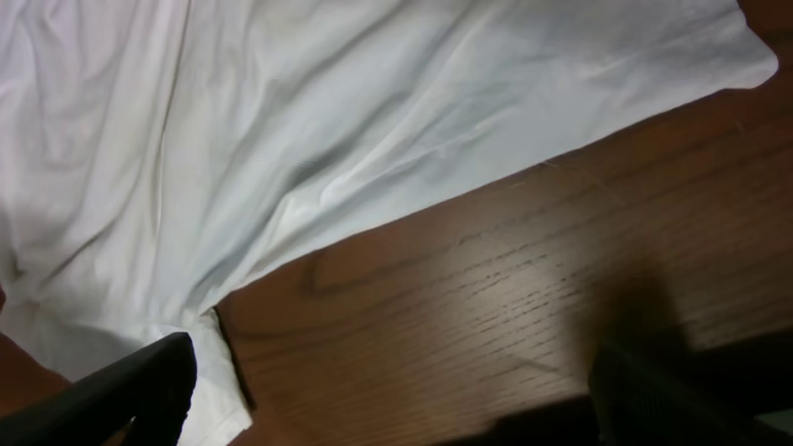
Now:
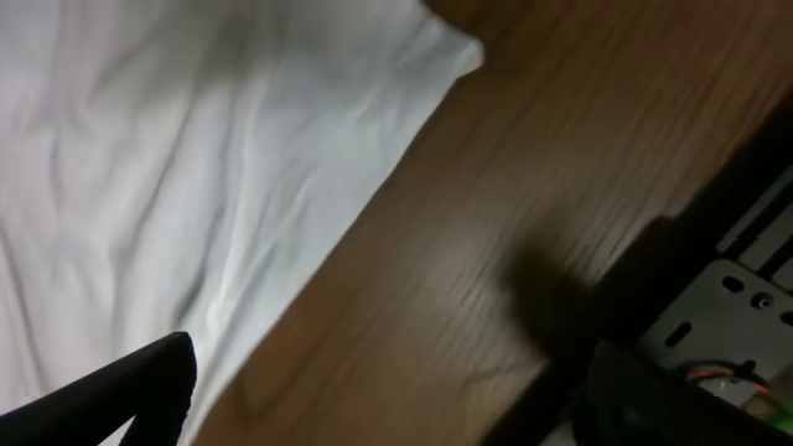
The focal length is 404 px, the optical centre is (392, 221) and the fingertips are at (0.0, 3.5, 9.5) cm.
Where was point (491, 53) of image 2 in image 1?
[773, 81]
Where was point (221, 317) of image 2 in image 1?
[339, 192]
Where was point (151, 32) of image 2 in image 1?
out of view
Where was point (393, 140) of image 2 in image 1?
[611, 116]
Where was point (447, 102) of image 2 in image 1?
[691, 106]
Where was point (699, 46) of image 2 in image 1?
out of view
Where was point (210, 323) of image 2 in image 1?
[325, 193]
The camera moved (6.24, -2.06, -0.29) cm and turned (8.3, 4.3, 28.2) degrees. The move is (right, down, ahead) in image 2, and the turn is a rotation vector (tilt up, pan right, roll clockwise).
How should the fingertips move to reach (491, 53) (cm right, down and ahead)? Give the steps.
Same point in image 1: (773, 81)
Lens distortion: small
Corrected for the turn = (773, 81) rotated by (-8.3, -4.3, -28.2) degrees = (616, 12)
Shift in x = 616 - 491 = 125 px
Pixels from centre = 616 - 392 = 224 px
Depth = (focal length * move right - pixels from centre * move ahead) / shift = (404 * 6.24 - 224 * (-0.29)) / 125 = (2520.96 - (-64.96)) / 125 = 2585.92 / 125 = 20.7 cm
Right of the camera = (x - centre x) * depth / focal length = (491 - 392) * 20.7 / 404 = 5.1 cm
Down from the camera = (y - centre y) * depth / focal length = (53 - 221) * 20.7 / 404 = -8.6 cm
Offset = (right, down, depth) - fingertips = (5.1, -8.6, 20.7) - (0.0, 3.5, 9.5) = (5.1, -12.1, 11.2) cm
Between the fingers? no
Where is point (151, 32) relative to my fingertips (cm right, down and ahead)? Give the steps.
Same point in image 1: out of view, so can't triangulate
Estimated depth ~ 21.2 cm
Right of the camera ~ -12.8 cm
Down from the camera ~ -10.0 cm
Offset = (right, down, depth) - fingertips = (-12.8, -10.0, 21.2) - (0.0, 3.5, 9.5) = (-12.8, -13.5, 11.7) cm
Between the fingers? no
